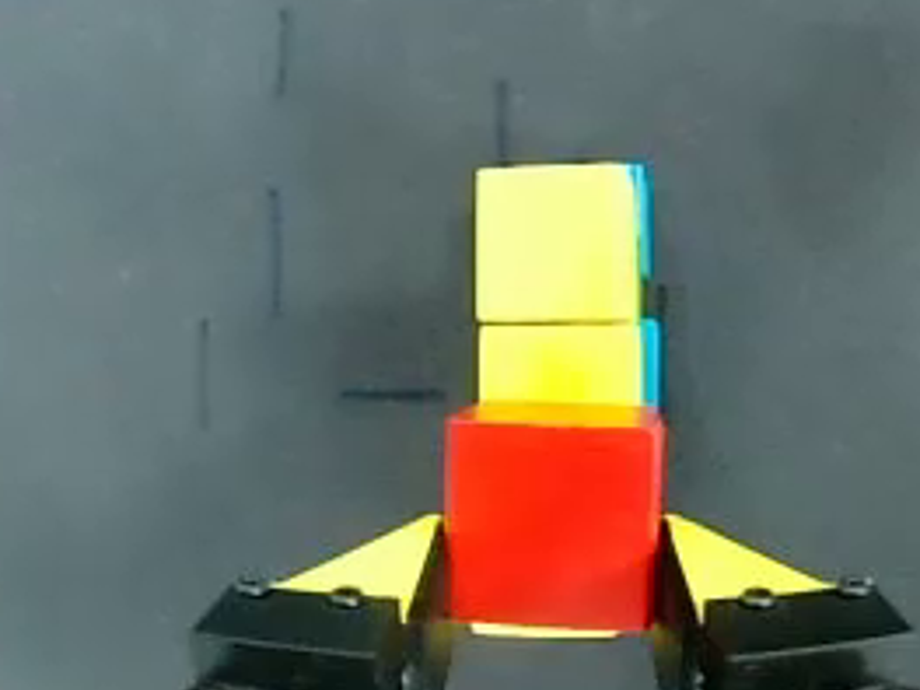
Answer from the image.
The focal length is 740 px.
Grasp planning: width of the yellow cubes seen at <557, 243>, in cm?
3.4 centimeters

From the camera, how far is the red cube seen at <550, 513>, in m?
0.108 meters

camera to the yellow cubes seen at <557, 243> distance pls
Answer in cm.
14.2 centimeters

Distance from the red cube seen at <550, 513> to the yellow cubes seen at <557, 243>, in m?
0.054 meters

